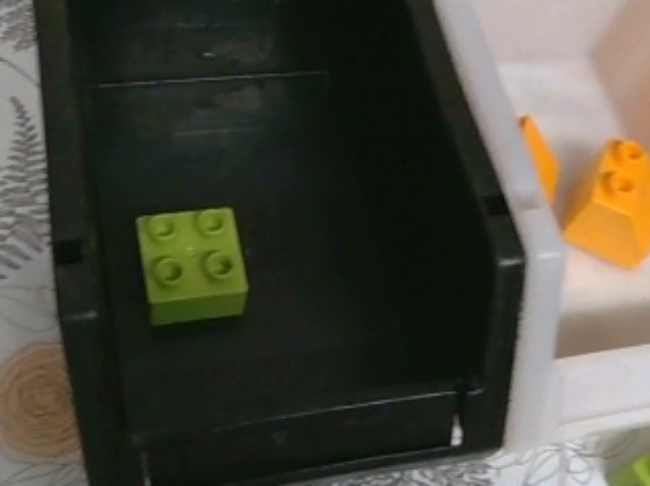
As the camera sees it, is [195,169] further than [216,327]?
Yes

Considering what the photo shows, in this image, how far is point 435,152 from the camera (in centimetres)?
24.1

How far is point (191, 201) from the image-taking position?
0.952 feet

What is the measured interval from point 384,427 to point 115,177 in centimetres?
13.6

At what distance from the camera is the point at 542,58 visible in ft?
1.165

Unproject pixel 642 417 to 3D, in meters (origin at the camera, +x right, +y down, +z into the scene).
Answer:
(0.099, 0.054, 0.247)

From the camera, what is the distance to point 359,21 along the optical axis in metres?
0.290

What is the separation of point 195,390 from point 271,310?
0.039 meters

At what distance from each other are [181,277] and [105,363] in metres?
0.063

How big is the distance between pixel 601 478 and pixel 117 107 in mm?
220

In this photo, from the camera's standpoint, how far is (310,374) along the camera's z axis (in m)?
0.265

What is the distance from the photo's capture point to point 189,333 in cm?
26.5

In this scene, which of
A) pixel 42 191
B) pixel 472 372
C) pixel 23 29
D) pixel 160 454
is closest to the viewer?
pixel 160 454

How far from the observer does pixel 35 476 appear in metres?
0.237

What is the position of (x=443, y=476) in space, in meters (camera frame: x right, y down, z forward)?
(0.039, 0.077, 0.260)

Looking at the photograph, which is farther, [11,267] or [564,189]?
[564,189]

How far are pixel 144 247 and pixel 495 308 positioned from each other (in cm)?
11.2

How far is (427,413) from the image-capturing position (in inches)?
8.91

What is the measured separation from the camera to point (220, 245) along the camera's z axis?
260 millimetres

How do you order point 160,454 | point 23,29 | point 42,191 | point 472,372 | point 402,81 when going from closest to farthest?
point 160,454
point 472,372
point 402,81
point 42,191
point 23,29

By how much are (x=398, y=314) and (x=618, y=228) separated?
3.48 inches

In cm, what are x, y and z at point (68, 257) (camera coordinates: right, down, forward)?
(-6.1, 0.4, 19.0)

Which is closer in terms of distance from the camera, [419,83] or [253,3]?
[419,83]
